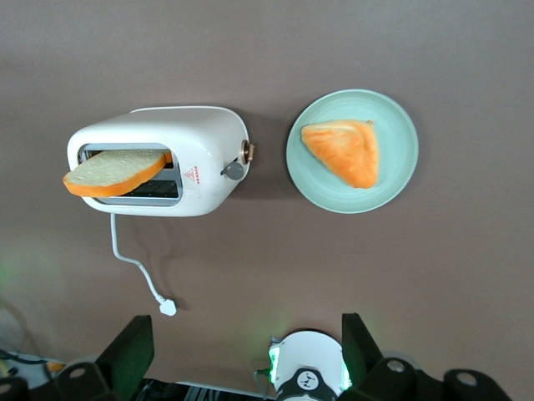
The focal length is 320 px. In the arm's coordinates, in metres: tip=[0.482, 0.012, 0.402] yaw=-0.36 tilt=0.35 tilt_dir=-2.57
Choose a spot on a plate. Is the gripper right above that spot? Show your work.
Plate: pixel (321, 187)
Where the gripper would land: (316, 139)
Offset right in the picture: about 0.009 m
Offset up in the picture: about -0.089 m
Picture right, in the arm's axes = (cos(yaw), sin(yaw)) = (cos(-0.36), sin(-0.36)) = (0.936, -0.352)
Picture up, in the arm's axes = (-sin(yaw), cos(yaw)) = (0.352, 0.936)
Move = offset right * picture right + offset up * picture up = 0.009 * (0.936, -0.352) + (-0.089) * (0.352, 0.936) = (-0.023, -0.086) m
Goal = tip + move = (0.482, 0.012) + (-0.023, -0.086) = (0.459, -0.074) m
Distance to move = sqrt((-0.023)^2 + (-0.086)^2) = 0.089 m
Lined up (within 0.02 m)? 0.089 >= 0.02, so no
